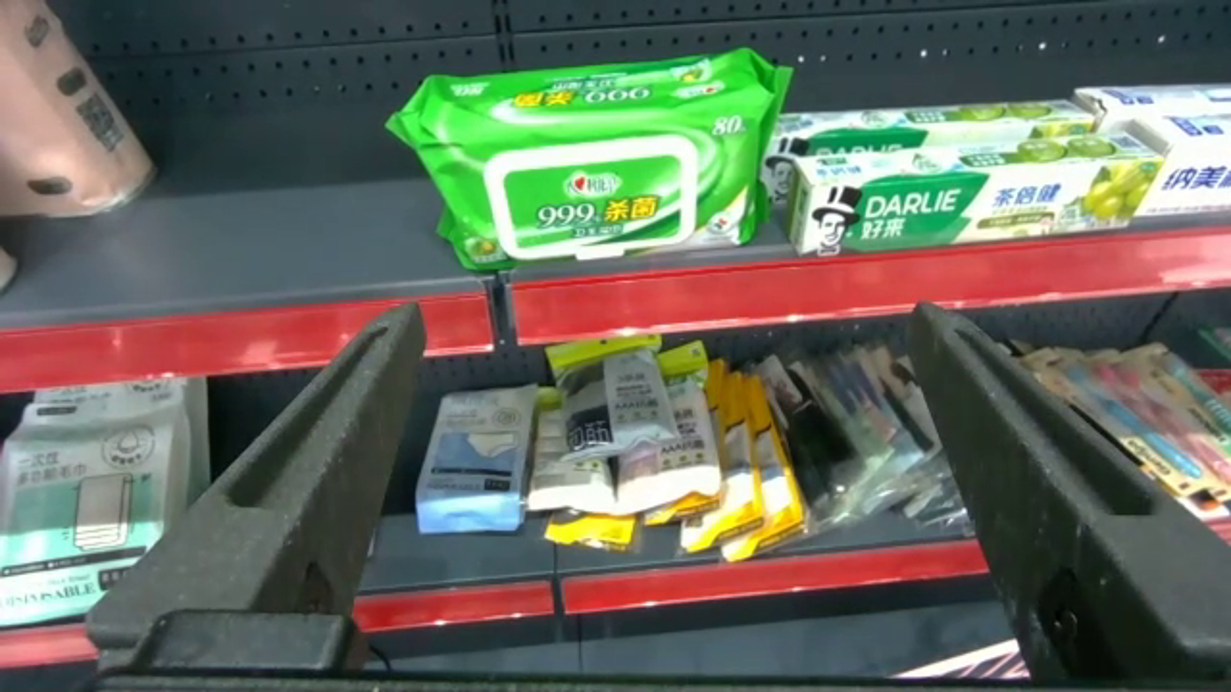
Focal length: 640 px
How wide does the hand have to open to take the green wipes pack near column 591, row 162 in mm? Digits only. 107
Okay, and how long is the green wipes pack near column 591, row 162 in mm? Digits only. 179
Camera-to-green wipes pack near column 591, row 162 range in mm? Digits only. 334
